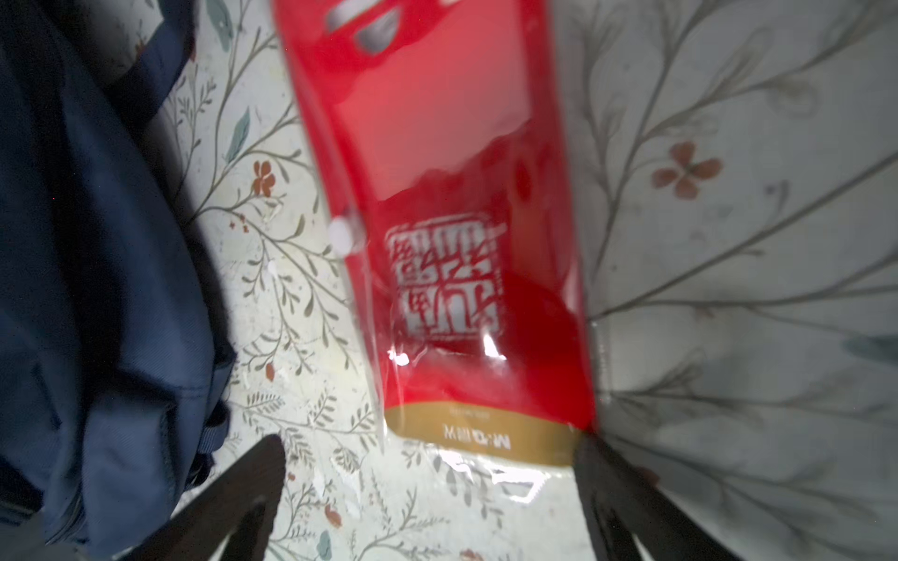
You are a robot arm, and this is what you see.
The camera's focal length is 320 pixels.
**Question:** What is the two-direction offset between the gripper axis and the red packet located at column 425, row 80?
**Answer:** 0.0 in left, 3.7 in up

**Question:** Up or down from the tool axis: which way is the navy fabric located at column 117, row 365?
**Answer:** down

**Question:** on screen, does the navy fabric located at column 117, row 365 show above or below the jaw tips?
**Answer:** above

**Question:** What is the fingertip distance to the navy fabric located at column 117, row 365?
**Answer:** 7.0 in

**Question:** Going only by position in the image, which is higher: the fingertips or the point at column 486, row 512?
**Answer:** the fingertips

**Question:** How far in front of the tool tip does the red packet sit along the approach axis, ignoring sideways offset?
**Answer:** 1.6 in

